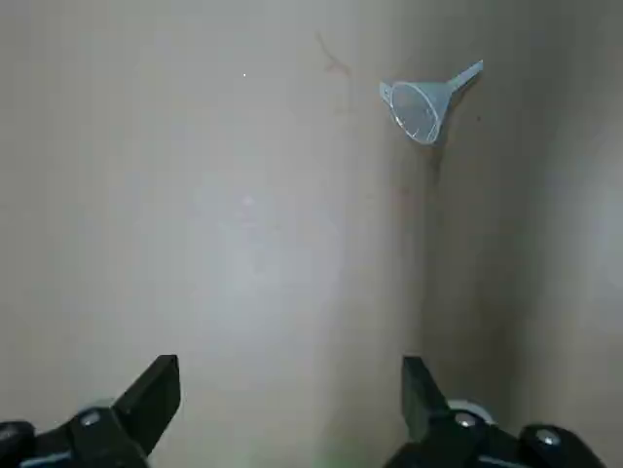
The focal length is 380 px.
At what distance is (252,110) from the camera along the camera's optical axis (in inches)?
21.18

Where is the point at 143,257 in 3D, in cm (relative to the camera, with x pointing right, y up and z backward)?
(-26.9, -2.9, -59.7)

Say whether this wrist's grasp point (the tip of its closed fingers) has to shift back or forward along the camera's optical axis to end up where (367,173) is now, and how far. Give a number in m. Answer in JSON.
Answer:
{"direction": "forward", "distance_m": 0.390}

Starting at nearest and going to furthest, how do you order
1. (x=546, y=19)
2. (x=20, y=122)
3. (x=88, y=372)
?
1. (x=546, y=19)
2. (x=20, y=122)
3. (x=88, y=372)

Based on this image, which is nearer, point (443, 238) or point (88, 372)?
point (443, 238)

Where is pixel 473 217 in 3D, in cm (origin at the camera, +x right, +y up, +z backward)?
(23.3, 3.1, -54.8)

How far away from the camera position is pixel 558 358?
585mm

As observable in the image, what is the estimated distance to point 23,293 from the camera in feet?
2.048

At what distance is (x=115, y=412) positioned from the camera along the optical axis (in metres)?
0.104

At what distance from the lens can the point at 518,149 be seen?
524 millimetres

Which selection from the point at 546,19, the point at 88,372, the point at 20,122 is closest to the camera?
the point at 546,19

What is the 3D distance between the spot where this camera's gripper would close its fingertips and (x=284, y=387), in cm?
51.2

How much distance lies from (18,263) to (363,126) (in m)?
0.594

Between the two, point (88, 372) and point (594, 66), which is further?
point (88, 372)

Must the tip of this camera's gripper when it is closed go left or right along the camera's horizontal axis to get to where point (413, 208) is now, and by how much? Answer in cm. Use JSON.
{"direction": "right", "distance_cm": 15.4}

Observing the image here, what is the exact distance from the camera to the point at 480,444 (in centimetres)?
8.7

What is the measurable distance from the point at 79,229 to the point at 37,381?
0.297m

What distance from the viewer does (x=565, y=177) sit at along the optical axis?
20.79 inches

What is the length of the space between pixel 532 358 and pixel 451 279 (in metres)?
0.187

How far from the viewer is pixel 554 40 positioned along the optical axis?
0.493 m

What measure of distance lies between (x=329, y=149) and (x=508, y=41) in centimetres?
27.5

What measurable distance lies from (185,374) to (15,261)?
1.096 ft

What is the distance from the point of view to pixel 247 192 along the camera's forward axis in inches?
22.19

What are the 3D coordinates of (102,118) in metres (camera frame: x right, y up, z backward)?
(-0.311, 0.179, -0.554)

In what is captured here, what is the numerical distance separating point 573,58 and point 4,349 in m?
0.992

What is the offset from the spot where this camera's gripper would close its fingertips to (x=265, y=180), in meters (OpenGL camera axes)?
(-0.062, 0.137, -0.402)

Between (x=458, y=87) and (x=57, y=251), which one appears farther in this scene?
(x=57, y=251)
